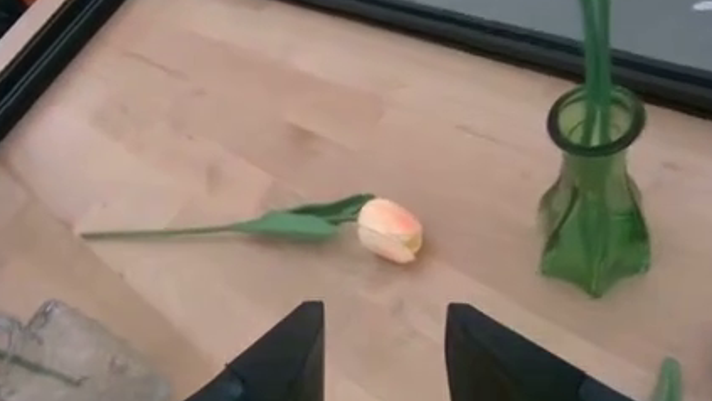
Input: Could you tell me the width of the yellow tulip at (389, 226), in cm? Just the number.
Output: 3.2
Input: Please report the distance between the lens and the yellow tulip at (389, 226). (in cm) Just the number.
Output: 34.6
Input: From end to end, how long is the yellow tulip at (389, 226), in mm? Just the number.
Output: 46
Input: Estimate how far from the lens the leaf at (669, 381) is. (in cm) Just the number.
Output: 27.4
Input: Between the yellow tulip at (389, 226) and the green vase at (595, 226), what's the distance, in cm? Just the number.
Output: 12.2
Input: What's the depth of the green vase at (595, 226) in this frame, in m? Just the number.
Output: 0.271
